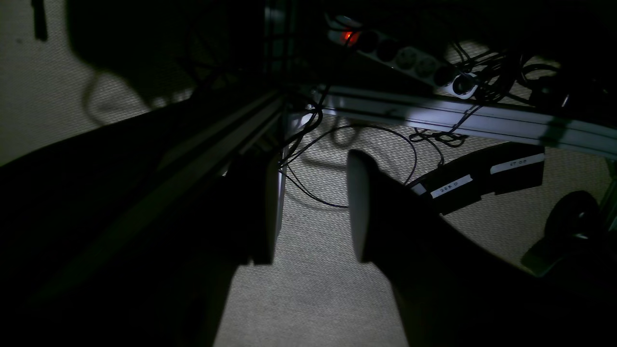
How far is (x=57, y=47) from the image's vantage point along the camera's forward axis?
3.161 feet

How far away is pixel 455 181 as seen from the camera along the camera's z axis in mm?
884

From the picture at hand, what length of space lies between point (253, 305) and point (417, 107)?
3.744ft

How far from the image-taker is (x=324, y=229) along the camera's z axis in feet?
3.470

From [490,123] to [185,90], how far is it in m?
1.029

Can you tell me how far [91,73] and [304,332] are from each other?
147.1 centimetres

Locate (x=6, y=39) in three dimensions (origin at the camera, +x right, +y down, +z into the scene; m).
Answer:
(-1.138, -0.505, 0.965)

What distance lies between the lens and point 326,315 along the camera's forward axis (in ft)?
4.143

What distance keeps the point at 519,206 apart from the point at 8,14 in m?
1.974

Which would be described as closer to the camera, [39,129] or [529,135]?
[529,135]

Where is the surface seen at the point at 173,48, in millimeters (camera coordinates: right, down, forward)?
(-478, -442, 926)

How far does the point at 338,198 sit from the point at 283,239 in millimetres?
290

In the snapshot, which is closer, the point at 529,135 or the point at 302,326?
the point at 529,135

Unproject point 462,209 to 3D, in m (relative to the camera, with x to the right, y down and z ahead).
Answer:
(0.568, 0.133, 0.976)

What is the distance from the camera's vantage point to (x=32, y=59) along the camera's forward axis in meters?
0.992

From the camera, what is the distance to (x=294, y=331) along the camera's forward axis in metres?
1.335

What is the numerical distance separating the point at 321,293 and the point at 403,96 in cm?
91.0

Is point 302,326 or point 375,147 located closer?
point 375,147

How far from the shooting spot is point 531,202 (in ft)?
3.058

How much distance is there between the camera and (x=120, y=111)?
3.453 ft

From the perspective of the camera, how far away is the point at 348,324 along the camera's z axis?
4.173ft
